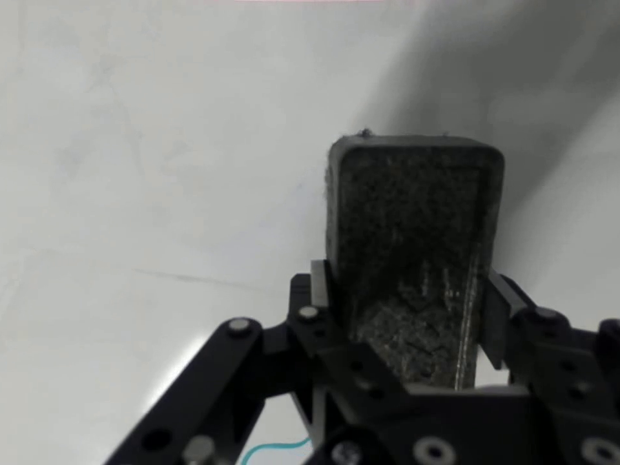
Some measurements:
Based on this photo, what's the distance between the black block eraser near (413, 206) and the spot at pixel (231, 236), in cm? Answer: 9.2 cm
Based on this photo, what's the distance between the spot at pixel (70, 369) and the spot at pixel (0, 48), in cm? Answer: 14.5 cm
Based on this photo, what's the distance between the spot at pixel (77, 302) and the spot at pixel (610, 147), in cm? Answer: 25.3 cm
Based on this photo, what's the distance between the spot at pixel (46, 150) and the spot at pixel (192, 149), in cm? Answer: 6.4 cm
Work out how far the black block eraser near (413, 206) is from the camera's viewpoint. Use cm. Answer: 14.0 cm
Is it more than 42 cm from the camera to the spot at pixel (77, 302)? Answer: no
